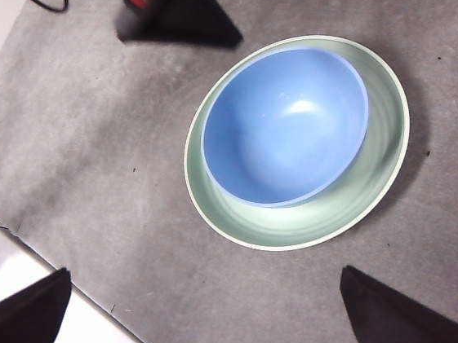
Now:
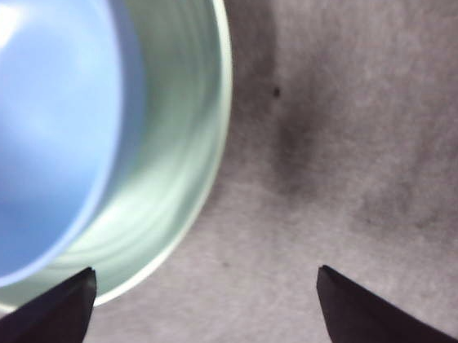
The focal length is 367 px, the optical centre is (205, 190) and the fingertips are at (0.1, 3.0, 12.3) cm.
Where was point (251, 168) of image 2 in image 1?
[409, 191]
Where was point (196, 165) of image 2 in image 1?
[373, 189]
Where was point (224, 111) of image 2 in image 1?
[400, 160]
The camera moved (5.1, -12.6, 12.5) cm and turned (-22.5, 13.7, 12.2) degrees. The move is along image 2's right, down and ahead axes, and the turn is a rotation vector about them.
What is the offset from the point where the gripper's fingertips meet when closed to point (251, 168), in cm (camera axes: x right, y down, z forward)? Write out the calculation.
Same point in image 1: (409, 191)
Lens distortion: small
Corrected for the turn = (409, 191) rotated by (22.5, -13.7, -12.2) degrees = (300, 11)
Shift in y = 11 − 168 = -157 px
Pixels from centre = 11 − 190 = -179 px
Depth = (focal length × move down − pixels from centre × move ahead) ÷ shift = (367 × (-12.6) − (-179) × 12.5) ÷ (-157) = (-4624.2 − (-2237.5)) ÷ (-157) = -2386.7 ÷ (-157) = 15.2 cm
Right of the camera = (x − centre x) × depth ÷ focal length = (251 − 205) × 15.2 ÷ 367 = 1.9 cm
Down from the camera = (y − centre y) × depth ÷ focal length = (168 − 190) × 15.2 ÷ 367 = -0.9 cm
Offset = (right, down, depth) − fingertips = (1.9, -0.9, 15.2) − (0.1, 3.0, 12.3) = (1.8, -3.9, 2.9) cm
Is that point where the fingertips would close? no
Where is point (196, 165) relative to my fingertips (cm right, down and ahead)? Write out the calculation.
Same point in image 1: (373, 189)
Lens distortion: small
Corrected for the turn = (373, 189) rotated by (22.5, -13.7, -12.2) degrees = (266, 15)
Shift in y = 15 − 165 = -150 px
Pixels from centre = 15 − 190 = -175 px
Depth = (focal length × move down − pixels from centre × move ahead) ÷ shift = (367 × (-12.6) − (-175) × 12.5) ÷ (-150) = (-4624.2 − (-2187.5)) ÷ (-150) = -2436.7 ÷ (-150) = 16.2 cm
Right of the camera = (x − centre x) × depth ÷ focal length = (196 − 205) × 16.2 ÷ 367 = -0.4 cm
Down from the camera = (y − centre y) × depth ÷ focal length = (165 − 190) × 16.2 ÷ 367 = -1.1 cm
Offset = (right, down, depth) − fingertips = (-0.4, -1.1, 16.2) − (0.1, 3.0, 12.3) = (-0.5, -4.1, 3.9) cm
Is that point where the fingertips would close? no
